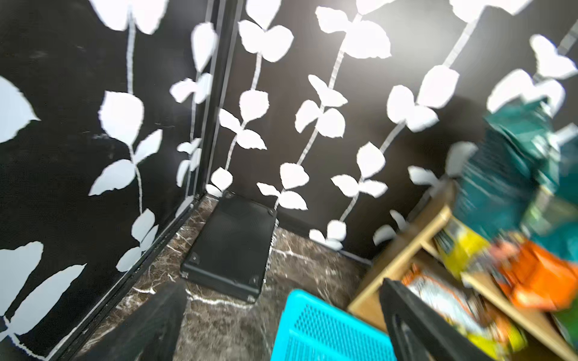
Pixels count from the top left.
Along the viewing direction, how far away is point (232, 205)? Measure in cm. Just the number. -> 66.7
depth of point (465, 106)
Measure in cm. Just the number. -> 51.3
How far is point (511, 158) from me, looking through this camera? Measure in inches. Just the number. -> 12.4
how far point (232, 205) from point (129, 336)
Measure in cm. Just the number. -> 61.8
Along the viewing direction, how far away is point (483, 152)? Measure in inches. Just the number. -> 14.8
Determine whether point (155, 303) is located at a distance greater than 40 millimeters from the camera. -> yes
